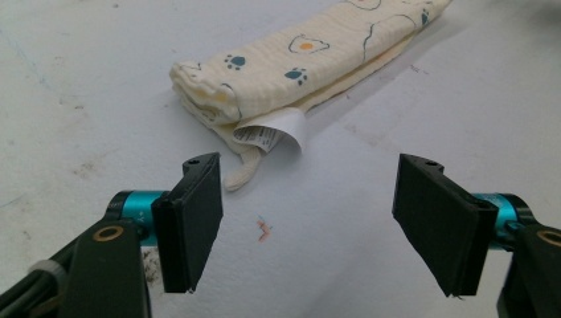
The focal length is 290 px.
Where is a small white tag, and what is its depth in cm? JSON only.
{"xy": [259, 131], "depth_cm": 17.1}
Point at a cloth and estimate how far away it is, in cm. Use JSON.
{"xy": [306, 62], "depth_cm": 19.3}
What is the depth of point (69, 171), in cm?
16.1
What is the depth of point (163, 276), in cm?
7.3
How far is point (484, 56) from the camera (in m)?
0.262
